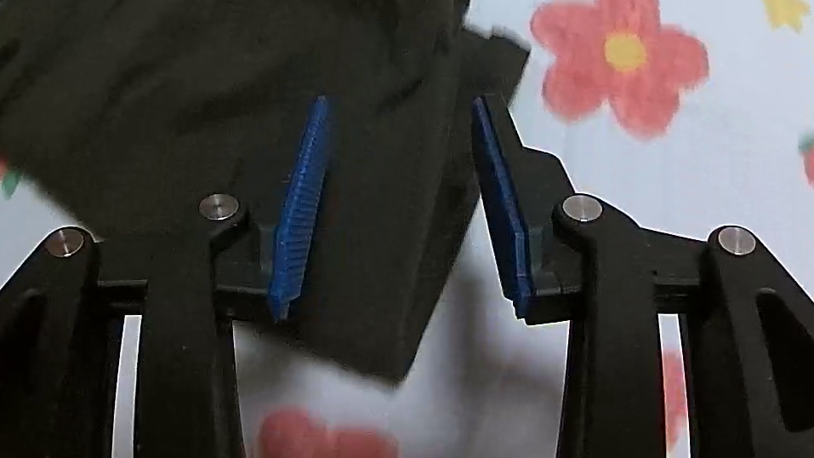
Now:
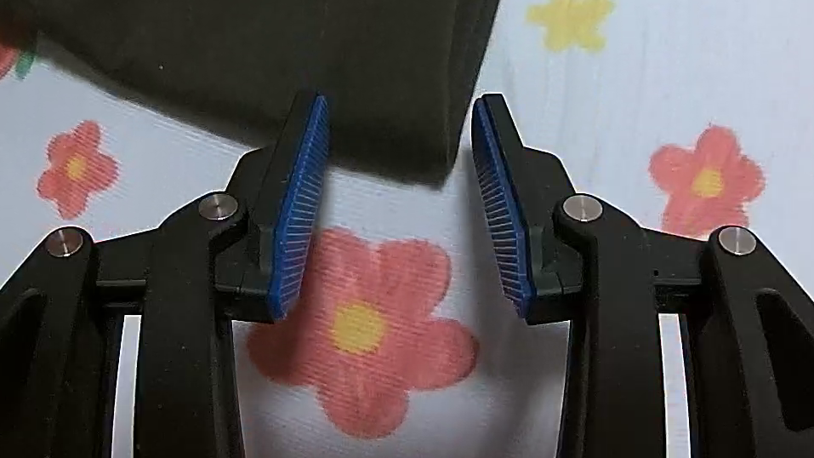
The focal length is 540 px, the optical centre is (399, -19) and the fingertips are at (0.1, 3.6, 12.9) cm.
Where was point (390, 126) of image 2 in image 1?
[351, 347]
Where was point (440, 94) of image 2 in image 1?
[397, 336]
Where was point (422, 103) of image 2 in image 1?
[380, 337]
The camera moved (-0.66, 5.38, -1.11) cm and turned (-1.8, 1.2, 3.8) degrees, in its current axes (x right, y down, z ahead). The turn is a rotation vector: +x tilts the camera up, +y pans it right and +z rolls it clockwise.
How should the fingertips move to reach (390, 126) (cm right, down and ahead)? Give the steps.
In image 1: (351, 347)
Lens distortion: too large to triangulate
Estimated depth ≈ 13.2 cm
Right of the camera = (x - centre x) · depth / focal length = (390 - 399) · 13.2 / 540 = -0.2 cm
Down from the camera = (y - centre y) · depth / focal length = (126 - (-19)) · 13.2 / 540 = 3.5 cm
From the fingertips = (right, down, depth) - fingertips = (-0.2, 3.5, 13.2) - (0.1, 3.6, 12.9) = (-0.3, -0.1, 0.3) cm
Between the fingers? yes
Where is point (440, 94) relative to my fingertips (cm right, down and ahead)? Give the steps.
In image 1: (397, 336)
Lens distortion: too large to triangulate
Estimated depth ≈ 13.3 cm
Right of the camera = (x - centre x) · depth / focal length = (440 - 399) · 13.3 / 540 = 1.0 cm
Down from the camera = (y - centre y) · depth / focal length = (94 - (-19)) · 13.3 / 540 = 2.8 cm
From the fingertips = (right, down, depth) - fingertips = (1.0, 2.8, 13.3) - (0.1, 3.6, 12.9) = (0.9, -0.8, 0.4) cm
Between the fingers? maybe
